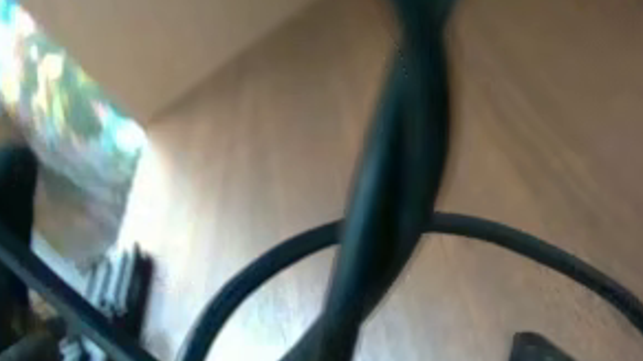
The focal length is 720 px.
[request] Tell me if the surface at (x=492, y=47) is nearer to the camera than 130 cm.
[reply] yes
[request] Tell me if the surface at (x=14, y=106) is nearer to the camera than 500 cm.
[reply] yes
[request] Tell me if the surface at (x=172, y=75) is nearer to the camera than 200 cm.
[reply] yes
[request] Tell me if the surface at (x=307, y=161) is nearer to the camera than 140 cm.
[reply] yes
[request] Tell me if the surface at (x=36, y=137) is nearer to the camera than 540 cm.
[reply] yes
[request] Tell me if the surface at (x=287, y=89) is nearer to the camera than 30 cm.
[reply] no
